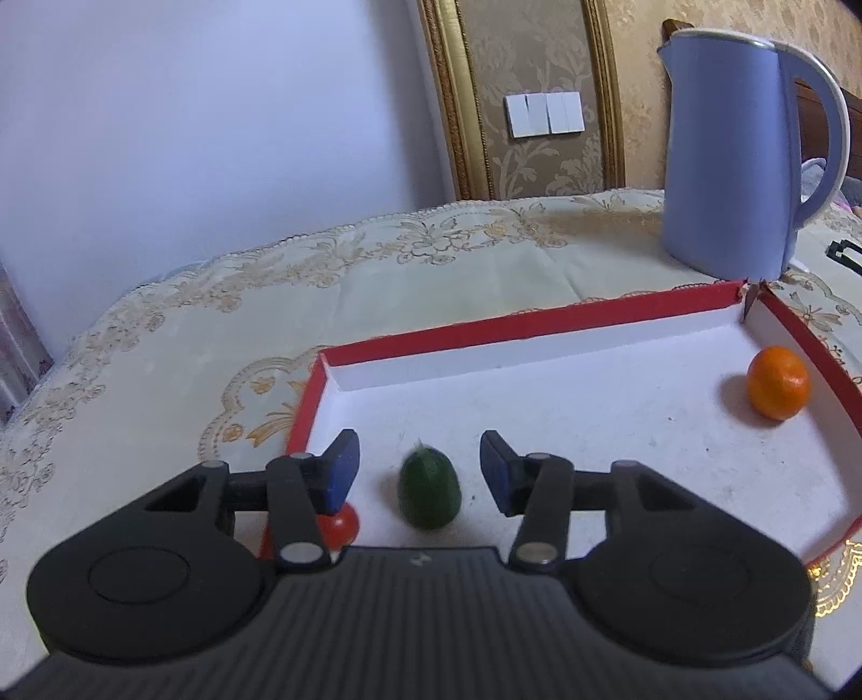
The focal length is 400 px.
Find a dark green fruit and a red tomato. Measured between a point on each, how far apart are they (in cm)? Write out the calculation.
Dark green fruit: at (429, 492), depth ≈ 16.2 cm
Red tomato: at (339, 528), depth ≈ 16.2 cm
Difference in the image plane ≈ 4.4 cm
Depth difference = 16.2 - 16.2 = 0.0 cm
Distance = sqrt(difference in the image plane^2 + depth difference^2) = sqrt(4.4^2 + 0.0^2) = 4.4 cm
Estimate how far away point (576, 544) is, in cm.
14.7
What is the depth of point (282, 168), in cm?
75.4
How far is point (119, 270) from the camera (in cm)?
76.6
